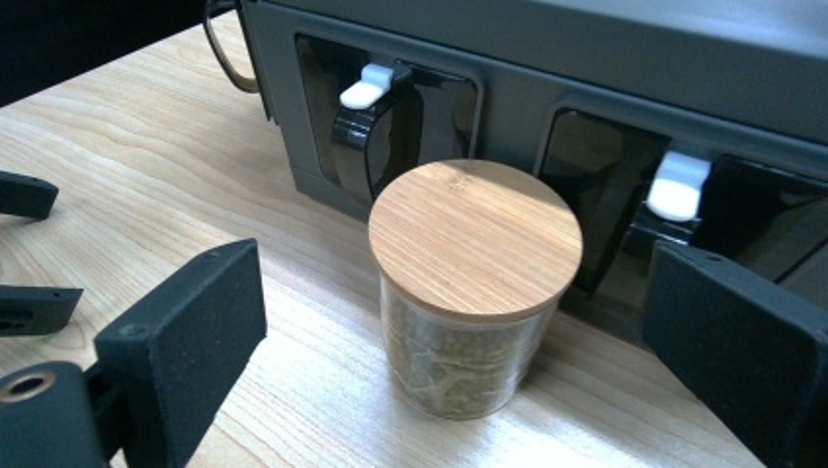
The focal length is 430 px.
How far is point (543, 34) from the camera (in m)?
0.122
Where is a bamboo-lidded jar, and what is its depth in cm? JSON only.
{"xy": [475, 233], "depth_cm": 13.2}
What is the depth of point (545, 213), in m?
0.137
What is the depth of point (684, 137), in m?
0.117
